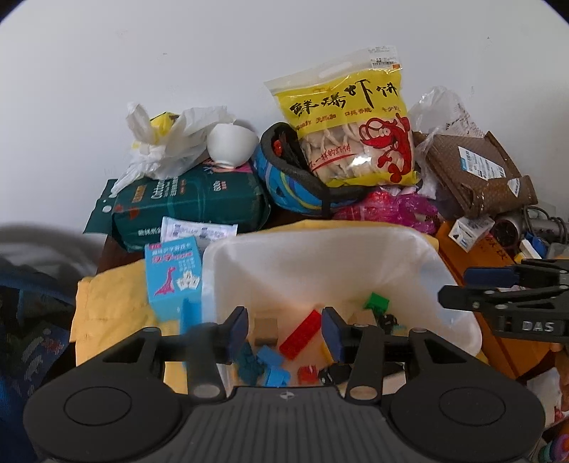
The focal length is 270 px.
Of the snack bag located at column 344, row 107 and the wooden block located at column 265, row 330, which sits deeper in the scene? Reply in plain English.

The farther one is the snack bag.

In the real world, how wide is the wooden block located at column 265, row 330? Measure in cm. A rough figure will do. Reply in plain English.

Around 3 centimeters across.

